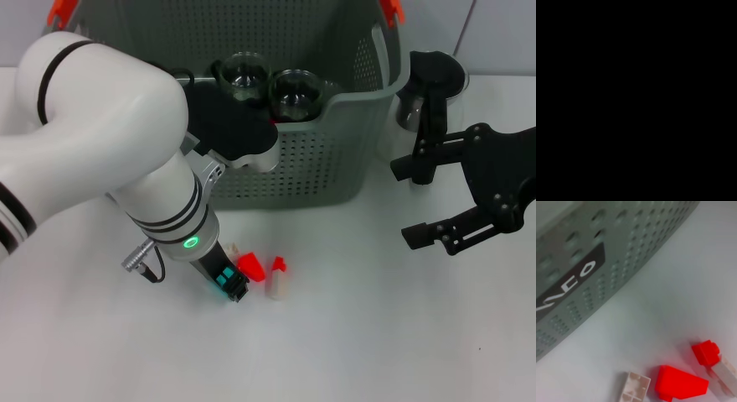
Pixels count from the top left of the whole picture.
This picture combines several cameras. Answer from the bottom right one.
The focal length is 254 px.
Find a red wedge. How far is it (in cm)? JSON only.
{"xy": [680, 385], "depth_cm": 17.6}
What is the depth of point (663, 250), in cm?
21.2
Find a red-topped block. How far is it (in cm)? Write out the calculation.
Pixel: (715, 361)
Edge pixels: (696, 359), (719, 348)
Apparent span = √((719 − 696)² + (359 − 348)²) = 25 px
True span ≈ 1.8 cm
Distance = focal length × true span / apparent span = 254 × 1.8 / 25 = 18.3 cm
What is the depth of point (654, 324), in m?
0.198
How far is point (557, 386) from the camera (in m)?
0.187
